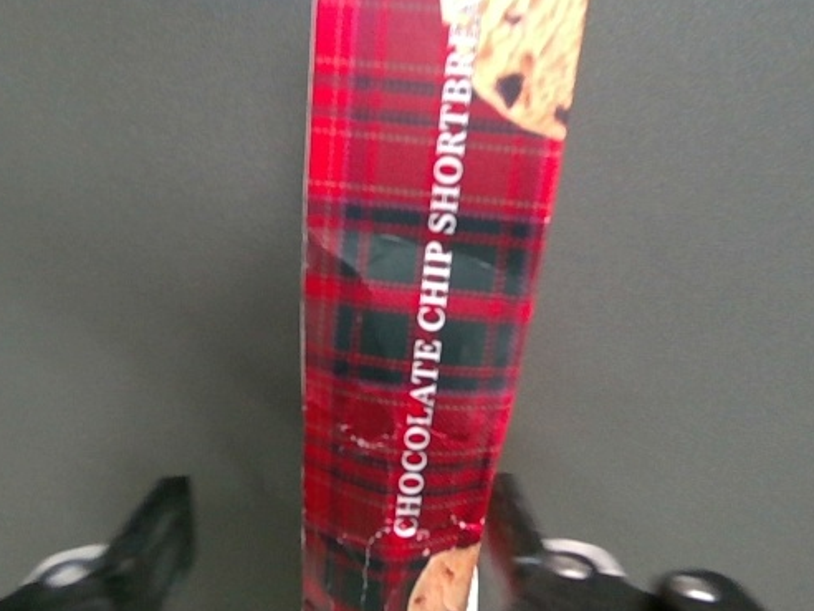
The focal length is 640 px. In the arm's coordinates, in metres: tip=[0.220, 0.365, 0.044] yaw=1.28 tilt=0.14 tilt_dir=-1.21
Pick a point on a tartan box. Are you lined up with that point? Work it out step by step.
Tartan box: at (432, 257)
Where the gripper would land: (331, 487)
Error right in the image: about 0.026 m
Error up in the image: about 0.066 m
Image right, in the arm's axes = (cos(yaw), sin(yaw)) = (cos(1.28), sin(1.28)) = (0.287, 0.958)
Image up, in the arm's axes = (-sin(yaw), cos(yaw)) = (-0.958, 0.287)
Move = error right * image right + error up * image up = 0.026 * (0.287, 0.958) + 0.066 * (-0.958, 0.287) = (-0.056, 0.044) m
Target = tip + move = (0.220, 0.365) + (-0.056, 0.044) = (0.164, 0.409) m
Distance to move = sqrt((-0.056)^2 + 0.044^2) = 0.071 m
Lined up (within 0.02 m)? 0.071 >= 0.02, so no
